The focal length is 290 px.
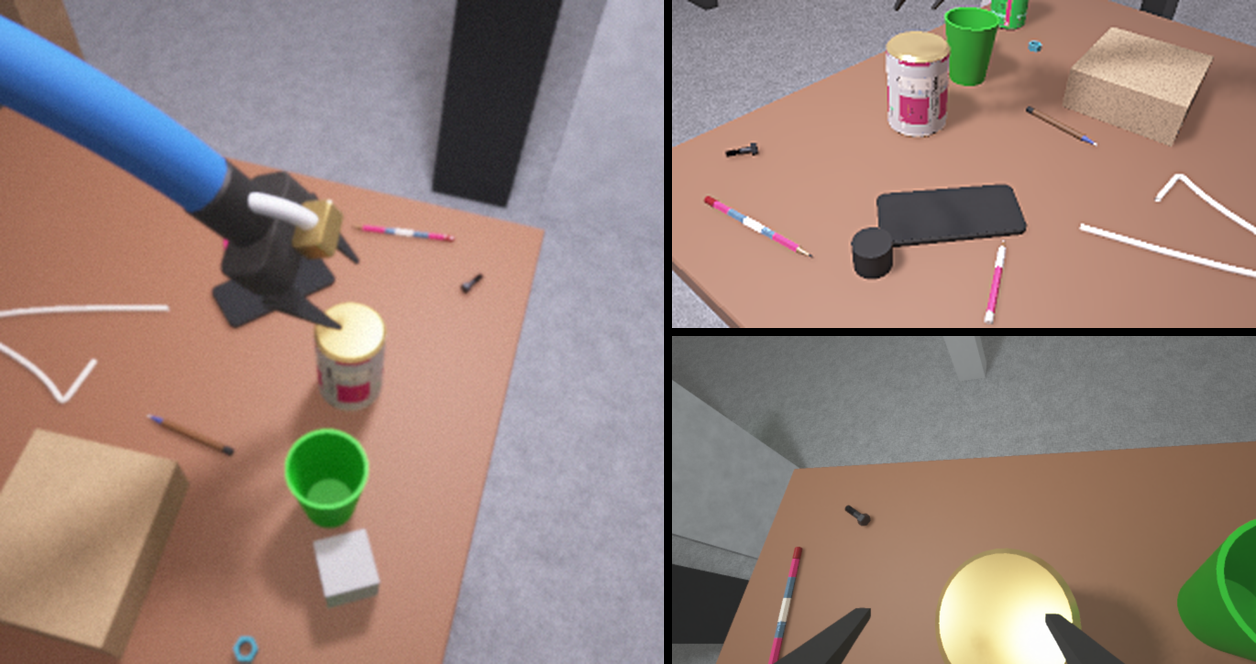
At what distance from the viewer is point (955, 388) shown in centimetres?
163.2

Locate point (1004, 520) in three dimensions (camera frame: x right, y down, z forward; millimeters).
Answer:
(40, 20, 286)

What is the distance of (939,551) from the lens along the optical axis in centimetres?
29.1

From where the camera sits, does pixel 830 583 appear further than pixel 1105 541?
Yes

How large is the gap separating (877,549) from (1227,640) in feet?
0.92

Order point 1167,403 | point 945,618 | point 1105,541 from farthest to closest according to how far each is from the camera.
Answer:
point 1167,403 > point 1105,541 > point 945,618

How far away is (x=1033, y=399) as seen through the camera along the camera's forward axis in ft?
4.75

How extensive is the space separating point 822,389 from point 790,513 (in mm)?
1914

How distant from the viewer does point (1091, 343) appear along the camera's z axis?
150.2 cm

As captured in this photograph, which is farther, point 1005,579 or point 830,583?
point 830,583

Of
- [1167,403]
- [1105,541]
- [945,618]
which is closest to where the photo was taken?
[945,618]

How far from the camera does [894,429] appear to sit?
1.62 meters

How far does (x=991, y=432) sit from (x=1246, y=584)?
50.48 inches

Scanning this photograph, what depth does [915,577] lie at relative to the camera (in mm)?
286

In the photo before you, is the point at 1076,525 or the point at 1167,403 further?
the point at 1167,403

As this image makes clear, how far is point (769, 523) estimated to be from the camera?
54.64 inches

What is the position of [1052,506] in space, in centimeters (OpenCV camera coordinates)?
(8.5, 0.6, 27.9)

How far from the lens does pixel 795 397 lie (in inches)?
79.30

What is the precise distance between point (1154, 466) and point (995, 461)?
0.491ft

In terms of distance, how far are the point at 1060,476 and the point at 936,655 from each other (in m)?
0.20

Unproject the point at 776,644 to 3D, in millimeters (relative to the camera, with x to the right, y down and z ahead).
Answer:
(-182, 142, 287)

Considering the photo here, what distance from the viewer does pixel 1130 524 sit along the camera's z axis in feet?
0.83

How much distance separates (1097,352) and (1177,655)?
5.268 feet
